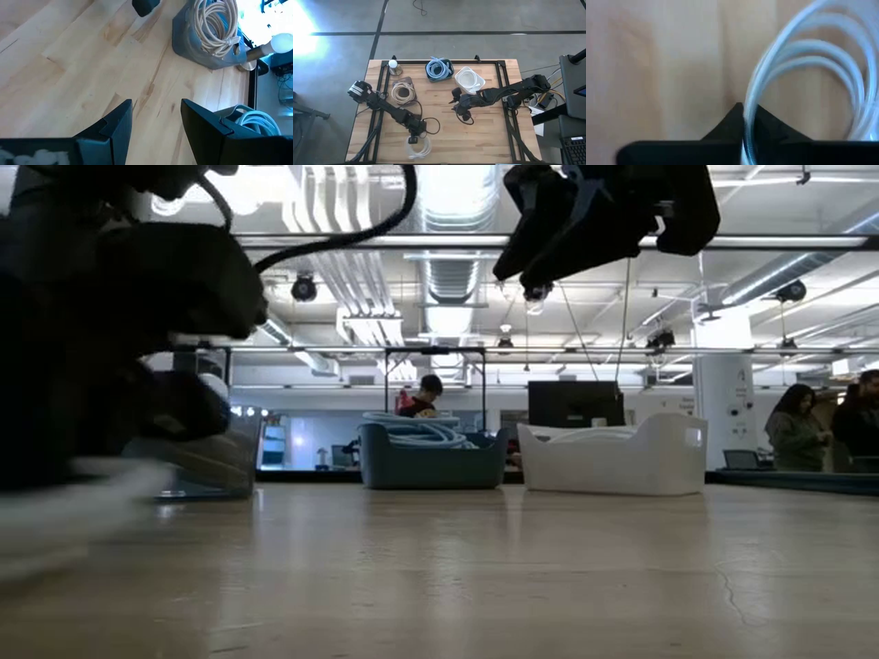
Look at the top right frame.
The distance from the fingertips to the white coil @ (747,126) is 0.9 inches.
